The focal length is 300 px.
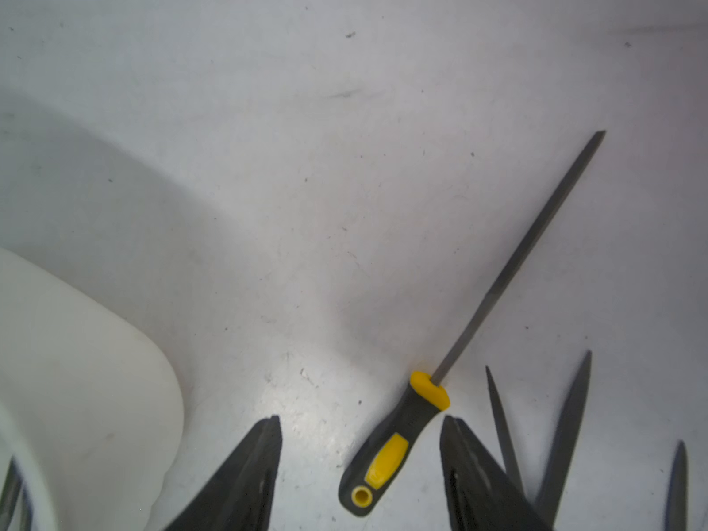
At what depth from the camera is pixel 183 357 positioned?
14.1 cm

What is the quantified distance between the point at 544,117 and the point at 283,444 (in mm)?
171

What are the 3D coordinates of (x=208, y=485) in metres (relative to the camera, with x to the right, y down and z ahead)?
(-0.032, 0.045, 0.066)

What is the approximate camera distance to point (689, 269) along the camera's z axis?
0.11 m

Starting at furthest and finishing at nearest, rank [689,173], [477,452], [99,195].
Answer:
1. [99,195]
2. [689,173]
3. [477,452]

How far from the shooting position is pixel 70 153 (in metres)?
0.14

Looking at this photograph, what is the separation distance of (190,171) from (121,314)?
0.07 metres

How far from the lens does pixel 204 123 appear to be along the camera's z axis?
0.446 ft

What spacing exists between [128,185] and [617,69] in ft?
0.70

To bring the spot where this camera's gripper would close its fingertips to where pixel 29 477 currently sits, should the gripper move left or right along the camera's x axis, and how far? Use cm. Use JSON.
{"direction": "left", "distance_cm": 8.3}

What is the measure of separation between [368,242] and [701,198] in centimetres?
12.9

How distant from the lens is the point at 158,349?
0.14m

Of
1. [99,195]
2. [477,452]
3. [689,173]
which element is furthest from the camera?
[99,195]

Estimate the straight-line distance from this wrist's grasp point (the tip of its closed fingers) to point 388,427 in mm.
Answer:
29

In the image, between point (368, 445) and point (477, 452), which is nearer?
point (477, 452)

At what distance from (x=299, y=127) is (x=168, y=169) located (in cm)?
6.4

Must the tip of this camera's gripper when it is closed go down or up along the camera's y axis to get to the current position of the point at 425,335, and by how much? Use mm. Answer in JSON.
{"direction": "up", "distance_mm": 23}

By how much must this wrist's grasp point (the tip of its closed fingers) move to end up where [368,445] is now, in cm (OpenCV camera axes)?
(0.3, 2.0, 2.9)

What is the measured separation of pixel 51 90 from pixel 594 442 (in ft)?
0.93

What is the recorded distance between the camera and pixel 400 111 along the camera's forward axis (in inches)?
4.89

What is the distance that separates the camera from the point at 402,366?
0.13 meters

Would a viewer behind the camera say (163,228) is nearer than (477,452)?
No

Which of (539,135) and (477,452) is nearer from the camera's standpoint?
(477,452)

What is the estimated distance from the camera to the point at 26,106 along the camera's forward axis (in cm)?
14.7

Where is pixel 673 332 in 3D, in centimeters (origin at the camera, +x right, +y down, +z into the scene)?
(12.6, 2.4, 11.3)

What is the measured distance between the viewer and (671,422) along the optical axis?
115 millimetres

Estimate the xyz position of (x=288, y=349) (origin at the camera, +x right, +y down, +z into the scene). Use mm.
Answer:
(-29, 35, 134)
